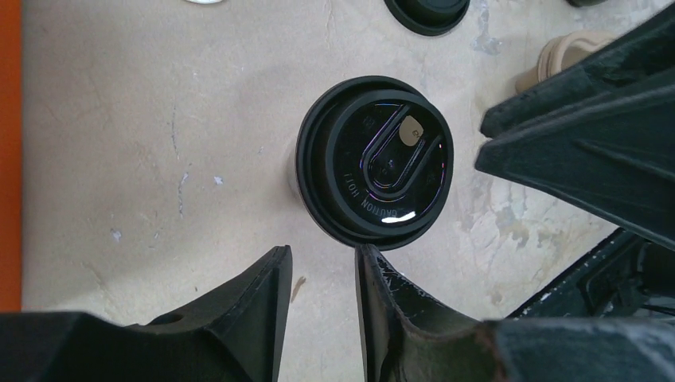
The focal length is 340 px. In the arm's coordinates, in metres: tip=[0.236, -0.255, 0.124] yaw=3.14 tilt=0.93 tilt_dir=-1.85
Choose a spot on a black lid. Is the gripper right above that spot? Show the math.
Black lid: at (437, 20)
Spot straight below the gripper: (279, 234)
Error right in the picture ≈ 0.128 m
Error up in the picture ≈ 0.180 m
Picture right, in the arm's axes = (cos(yaw), sin(yaw)) = (cos(3.14), sin(3.14)) = (-1.000, 0.002)
Picture up, in the arm's axes = (-sin(yaw), cos(yaw)) = (-0.002, -1.000)
Move = error right · picture right + error up · picture up = 0.128 · (-1.000, 0.002) + 0.180 · (-0.002, -1.000) = (-0.128, -0.180) m
Target = tip + move = (0.236, -0.255) + (-0.128, -0.180) = (0.108, -0.435) m
Distance to move = √((-0.128)² + (-0.180)²) = 0.221 m
Lined up (within 0.02 m)? 0.221 ≥ 0.02, so no
